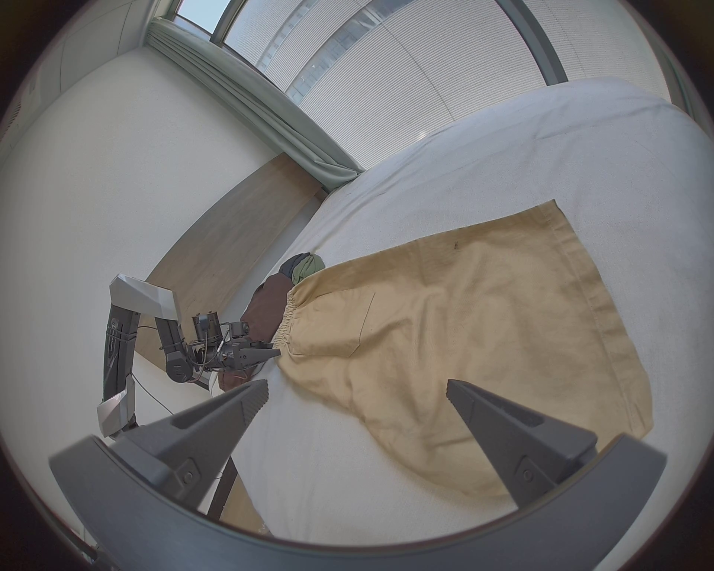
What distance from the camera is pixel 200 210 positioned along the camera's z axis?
0.82 m

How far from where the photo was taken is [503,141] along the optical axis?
32.6cm

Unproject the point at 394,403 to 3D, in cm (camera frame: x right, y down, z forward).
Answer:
(3.8, 11.5, 17.1)

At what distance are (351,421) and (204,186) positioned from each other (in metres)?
1.28

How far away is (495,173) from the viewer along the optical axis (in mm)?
282

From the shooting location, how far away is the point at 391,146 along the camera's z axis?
104.7 cm

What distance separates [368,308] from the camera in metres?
0.27

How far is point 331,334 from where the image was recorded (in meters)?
0.27

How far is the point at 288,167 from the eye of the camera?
1171 millimetres

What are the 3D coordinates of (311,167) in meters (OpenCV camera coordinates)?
(-0.294, -0.788, 1.134)

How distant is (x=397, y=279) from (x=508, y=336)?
16.3 cm

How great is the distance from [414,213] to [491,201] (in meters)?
0.16

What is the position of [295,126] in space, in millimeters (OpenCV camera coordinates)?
(-382, -1003, 962)

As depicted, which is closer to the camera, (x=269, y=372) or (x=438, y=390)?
(x=438, y=390)

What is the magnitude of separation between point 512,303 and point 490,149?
0.43 m

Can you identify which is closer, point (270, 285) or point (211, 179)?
point (270, 285)

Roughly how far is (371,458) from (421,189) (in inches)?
20.63

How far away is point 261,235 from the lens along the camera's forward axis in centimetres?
100.6

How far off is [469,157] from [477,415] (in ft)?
1.80

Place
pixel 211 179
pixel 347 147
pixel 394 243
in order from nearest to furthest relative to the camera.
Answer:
1. pixel 394 243
2. pixel 211 179
3. pixel 347 147

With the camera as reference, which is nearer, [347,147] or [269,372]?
[269,372]

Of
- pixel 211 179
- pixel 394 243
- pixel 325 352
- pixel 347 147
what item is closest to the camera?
pixel 325 352

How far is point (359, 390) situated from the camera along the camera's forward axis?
0.660 ft
